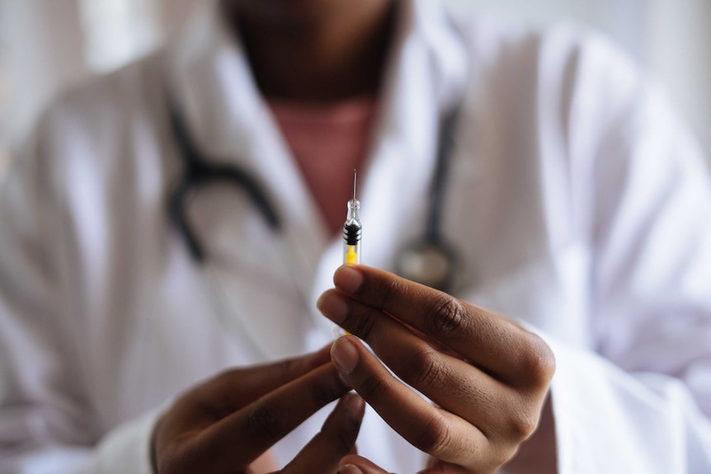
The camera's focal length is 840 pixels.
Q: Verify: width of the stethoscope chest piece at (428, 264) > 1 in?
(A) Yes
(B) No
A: (A)
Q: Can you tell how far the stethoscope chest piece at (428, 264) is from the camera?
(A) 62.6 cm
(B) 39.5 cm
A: (A)
